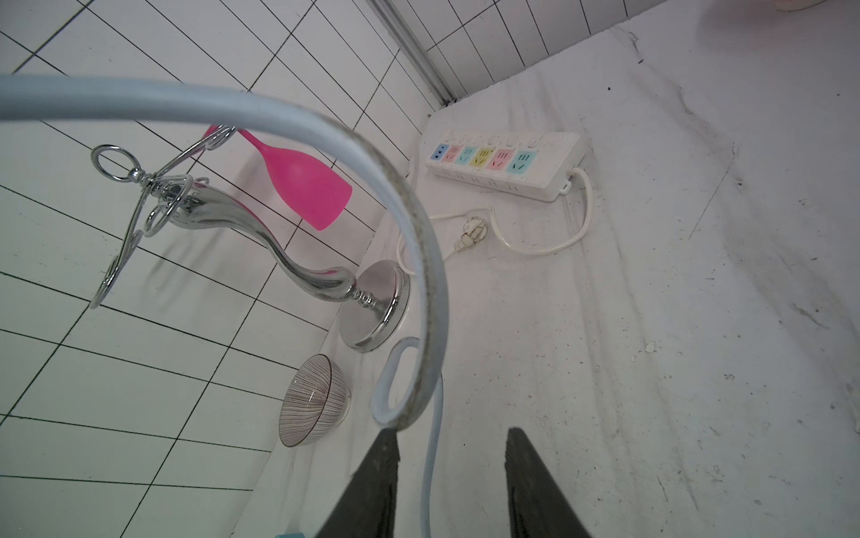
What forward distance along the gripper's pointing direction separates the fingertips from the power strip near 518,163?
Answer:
Roughly 0.337 metres.
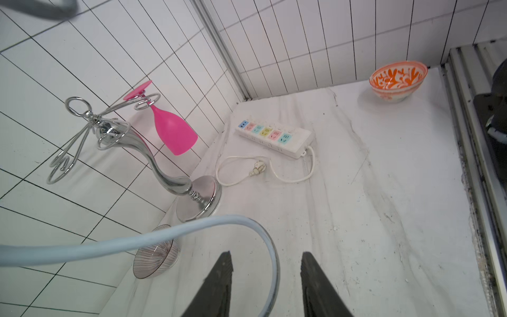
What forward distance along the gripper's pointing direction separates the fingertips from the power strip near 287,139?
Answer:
Roughly 0.399 metres.
